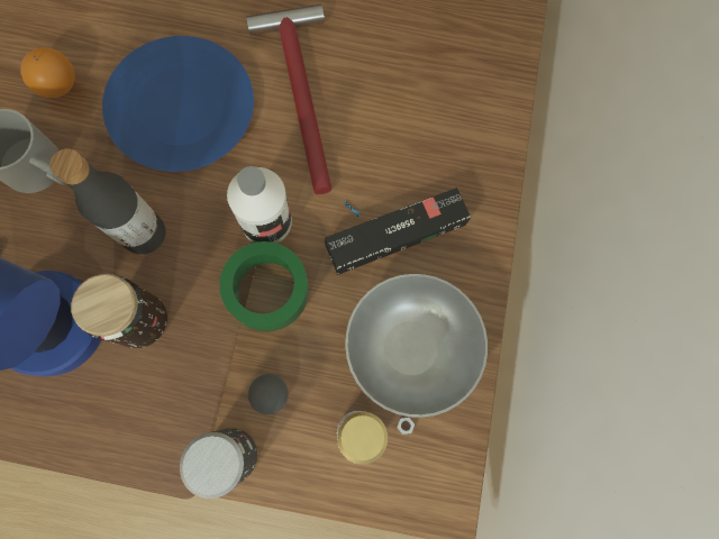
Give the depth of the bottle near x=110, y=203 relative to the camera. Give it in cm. 62.6 centimeters
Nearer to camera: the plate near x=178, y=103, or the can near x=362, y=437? The can
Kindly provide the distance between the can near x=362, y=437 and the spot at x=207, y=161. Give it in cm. 42.6 centimeters
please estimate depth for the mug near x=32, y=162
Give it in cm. 72.7 centimeters
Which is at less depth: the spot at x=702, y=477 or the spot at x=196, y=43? The spot at x=702, y=477
